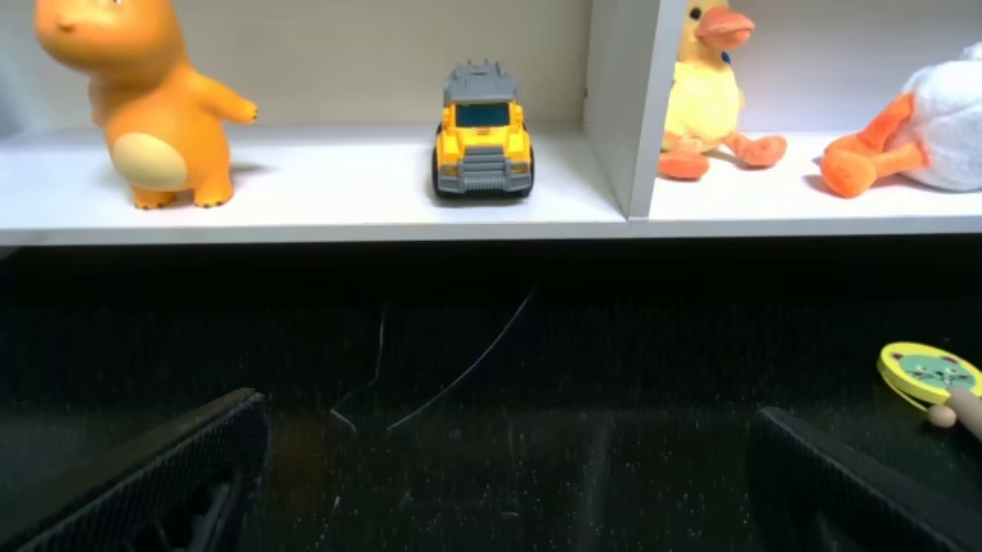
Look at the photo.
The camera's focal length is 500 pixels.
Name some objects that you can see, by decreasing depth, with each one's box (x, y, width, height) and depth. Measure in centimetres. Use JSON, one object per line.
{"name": "yellow plush duck", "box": [660, 0, 127, 179], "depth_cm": 33.8}
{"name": "white plush toy", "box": [821, 43, 161, 155], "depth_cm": 29.5}
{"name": "yellow toy drum", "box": [879, 342, 103, 63], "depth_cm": 28.7}
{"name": "yellow toy truck", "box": [431, 61, 104, 137], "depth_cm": 28.6}
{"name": "orange dinosaur toy", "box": [35, 0, 223, 209], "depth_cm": 28.4}

